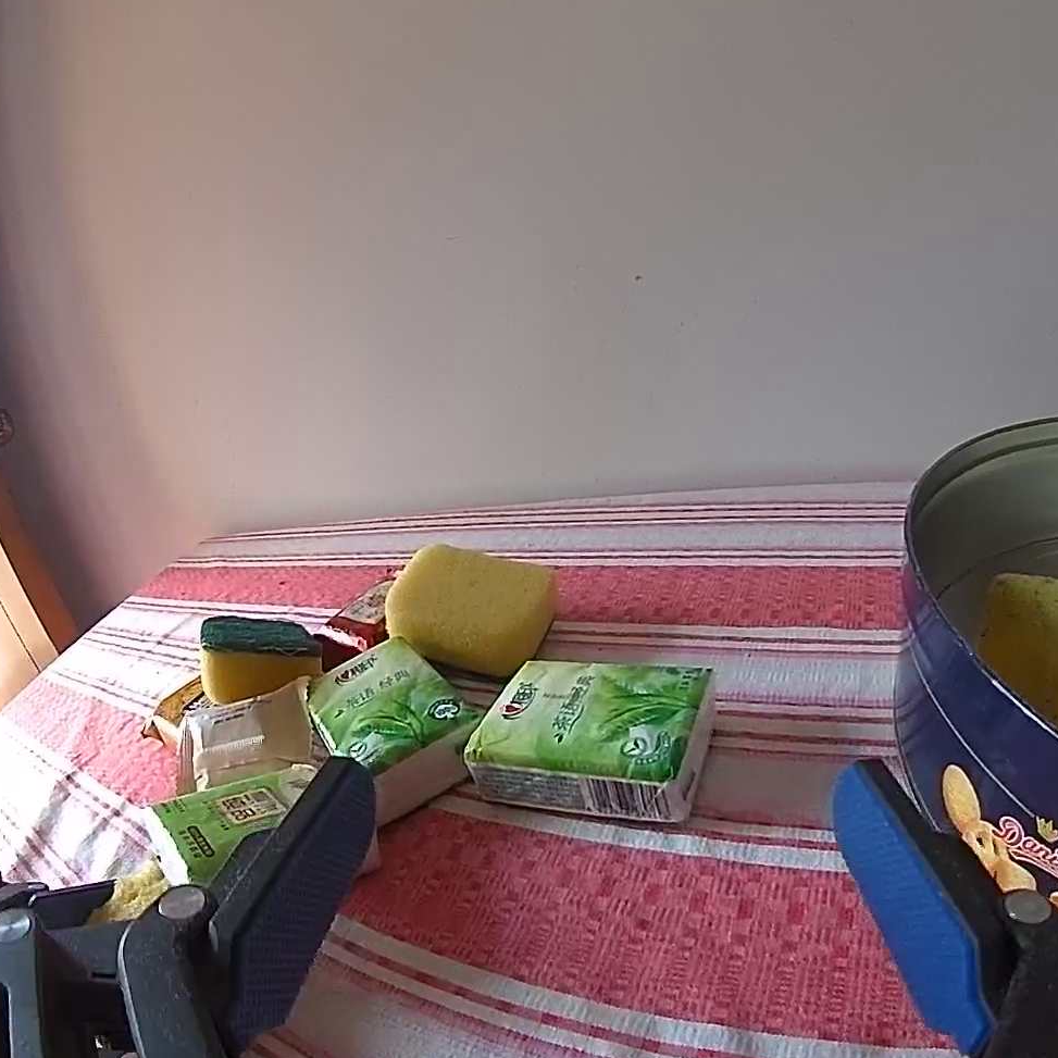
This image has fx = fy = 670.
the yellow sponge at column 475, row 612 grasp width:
7.0 cm.
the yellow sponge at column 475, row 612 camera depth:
27.5 cm.
